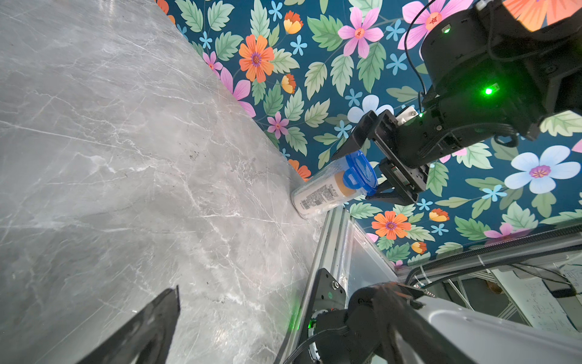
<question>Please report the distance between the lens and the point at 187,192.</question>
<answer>It's roughly 10.8 inches from the lens.</answer>
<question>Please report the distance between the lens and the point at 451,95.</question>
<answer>It's roughly 8.3 inches from the lens.</answer>
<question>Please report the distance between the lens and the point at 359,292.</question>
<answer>It's roughly 9.1 inches from the lens.</answer>
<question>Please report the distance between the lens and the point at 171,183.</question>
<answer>It's roughly 10.5 inches from the lens.</answer>
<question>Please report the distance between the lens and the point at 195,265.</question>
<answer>It's roughly 9.5 inches from the lens.</answer>
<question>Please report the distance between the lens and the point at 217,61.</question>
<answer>It's roughly 19.4 inches from the lens.</answer>
